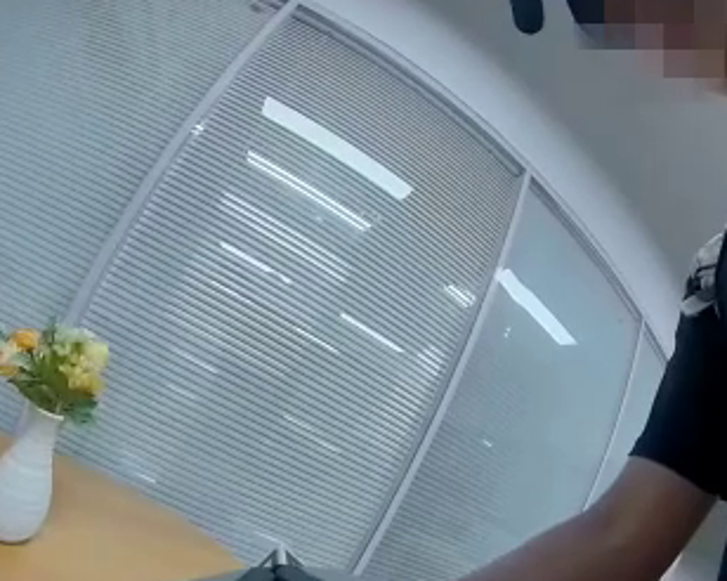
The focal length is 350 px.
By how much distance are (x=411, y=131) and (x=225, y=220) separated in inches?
29.92

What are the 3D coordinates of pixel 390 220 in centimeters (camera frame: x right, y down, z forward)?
(8.9, -22.3, 119.8)

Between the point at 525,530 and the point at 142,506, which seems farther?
the point at 525,530

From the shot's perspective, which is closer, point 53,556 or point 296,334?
point 53,556

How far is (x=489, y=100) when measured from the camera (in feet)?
5.118

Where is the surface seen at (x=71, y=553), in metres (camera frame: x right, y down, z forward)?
(-0.410, 0.370, 0.305)

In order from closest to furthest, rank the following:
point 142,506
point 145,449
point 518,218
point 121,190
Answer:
point 142,506, point 145,449, point 121,190, point 518,218

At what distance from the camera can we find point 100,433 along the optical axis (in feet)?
2.264

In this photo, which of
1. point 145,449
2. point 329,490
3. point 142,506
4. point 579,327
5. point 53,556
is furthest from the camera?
point 579,327

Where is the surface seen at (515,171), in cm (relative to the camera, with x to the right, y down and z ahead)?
(63.9, -50.6, 153.7)

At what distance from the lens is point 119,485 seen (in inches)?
24.40

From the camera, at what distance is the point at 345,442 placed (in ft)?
3.256

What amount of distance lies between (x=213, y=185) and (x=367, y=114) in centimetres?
59.9

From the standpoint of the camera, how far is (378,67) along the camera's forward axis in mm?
1333

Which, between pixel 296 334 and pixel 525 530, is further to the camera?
pixel 525 530

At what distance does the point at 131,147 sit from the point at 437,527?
1.568m

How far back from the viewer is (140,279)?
823 millimetres

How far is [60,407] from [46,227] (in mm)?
689

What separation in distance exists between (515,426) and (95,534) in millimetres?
1396

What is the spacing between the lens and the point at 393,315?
1137mm

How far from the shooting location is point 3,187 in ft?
2.267

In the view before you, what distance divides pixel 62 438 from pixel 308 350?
72.5 cm

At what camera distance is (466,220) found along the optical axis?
1.346 m
